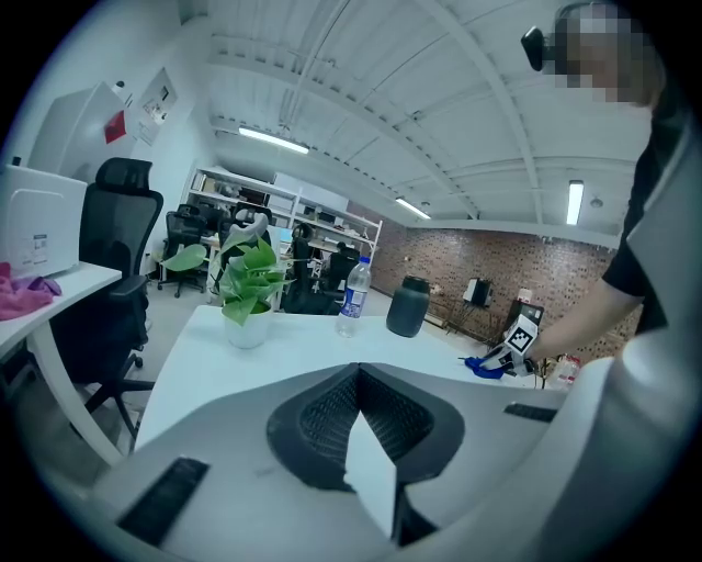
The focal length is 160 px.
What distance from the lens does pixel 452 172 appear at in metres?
2.413

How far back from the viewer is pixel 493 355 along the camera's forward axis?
15.76 inches

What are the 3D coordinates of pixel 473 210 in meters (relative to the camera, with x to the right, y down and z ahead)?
(2.832, -1.647, 3.227)

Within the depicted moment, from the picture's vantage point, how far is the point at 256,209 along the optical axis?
1187 millimetres

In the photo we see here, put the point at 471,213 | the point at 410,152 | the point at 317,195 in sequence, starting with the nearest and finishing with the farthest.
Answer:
the point at 410,152, the point at 471,213, the point at 317,195

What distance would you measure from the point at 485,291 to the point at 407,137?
283.1 cm

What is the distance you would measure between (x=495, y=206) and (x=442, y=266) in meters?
1.898

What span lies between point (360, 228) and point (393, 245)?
1564 millimetres

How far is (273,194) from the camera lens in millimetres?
3191

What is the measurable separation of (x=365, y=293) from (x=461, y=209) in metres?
4.406

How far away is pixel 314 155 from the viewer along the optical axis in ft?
9.137

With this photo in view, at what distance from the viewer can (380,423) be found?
0.258 ft

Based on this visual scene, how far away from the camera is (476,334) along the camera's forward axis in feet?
10.060

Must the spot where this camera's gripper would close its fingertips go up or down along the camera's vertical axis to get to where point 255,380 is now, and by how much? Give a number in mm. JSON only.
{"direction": "down", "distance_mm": 107}

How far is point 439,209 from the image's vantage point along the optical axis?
391.2cm

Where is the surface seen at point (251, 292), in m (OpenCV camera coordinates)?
(-0.184, 0.023, 0.274)

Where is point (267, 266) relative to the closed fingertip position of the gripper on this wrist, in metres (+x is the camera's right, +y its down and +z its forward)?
(-0.172, -0.080, 0.185)

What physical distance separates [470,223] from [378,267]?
9.854 ft

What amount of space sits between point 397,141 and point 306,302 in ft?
8.273

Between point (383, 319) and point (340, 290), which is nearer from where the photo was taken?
point (383, 319)

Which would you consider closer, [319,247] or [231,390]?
[231,390]

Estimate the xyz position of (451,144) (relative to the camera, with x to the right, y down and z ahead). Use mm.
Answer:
(1437, -1986, 1800)

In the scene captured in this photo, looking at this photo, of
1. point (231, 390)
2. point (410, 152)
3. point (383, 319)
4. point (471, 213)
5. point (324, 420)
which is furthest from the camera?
point (471, 213)

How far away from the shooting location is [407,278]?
607 millimetres

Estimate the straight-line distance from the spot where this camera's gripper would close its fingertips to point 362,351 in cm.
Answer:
32.9

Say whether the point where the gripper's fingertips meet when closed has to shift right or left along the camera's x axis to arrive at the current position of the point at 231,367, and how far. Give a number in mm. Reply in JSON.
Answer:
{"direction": "left", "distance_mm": 211}

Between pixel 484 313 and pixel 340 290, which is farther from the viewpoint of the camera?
pixel 484 313
